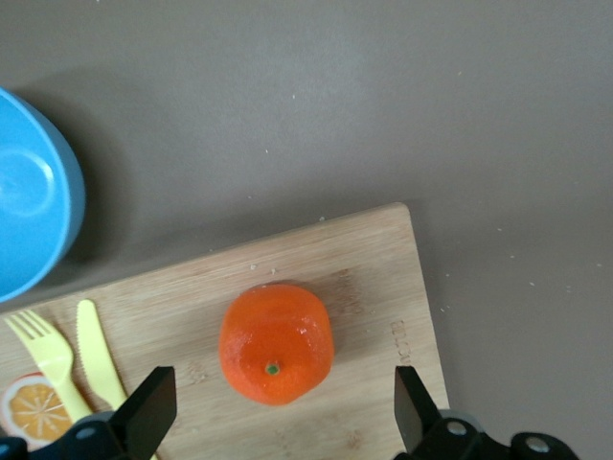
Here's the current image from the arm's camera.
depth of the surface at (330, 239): 10.1 in
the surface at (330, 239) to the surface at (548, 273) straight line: 7.0 in
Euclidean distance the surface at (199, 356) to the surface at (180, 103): 7.0 in
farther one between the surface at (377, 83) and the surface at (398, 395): the surface at (377, 83)
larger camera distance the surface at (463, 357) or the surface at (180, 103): the surface at (463, 357)
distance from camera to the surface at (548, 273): 11.3 in
